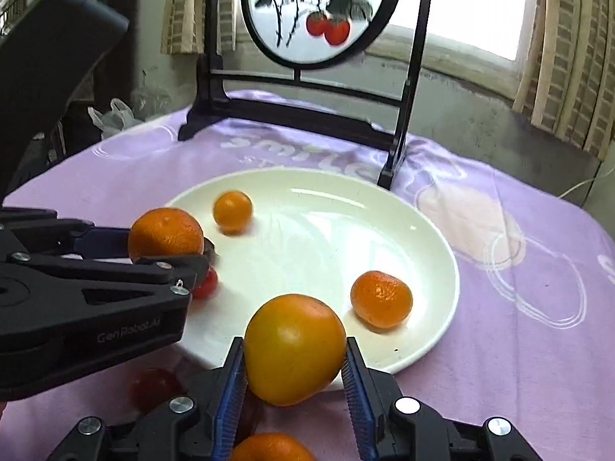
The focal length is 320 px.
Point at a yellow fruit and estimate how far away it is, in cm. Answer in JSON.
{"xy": [294, 337], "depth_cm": 10.1}
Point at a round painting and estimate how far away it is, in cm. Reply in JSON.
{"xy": [294, 5], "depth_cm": 34.4}
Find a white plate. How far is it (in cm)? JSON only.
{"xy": [320, 228], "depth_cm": 29.9}
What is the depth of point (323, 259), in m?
0.27
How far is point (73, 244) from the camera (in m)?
0.13
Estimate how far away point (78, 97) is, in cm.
120.2
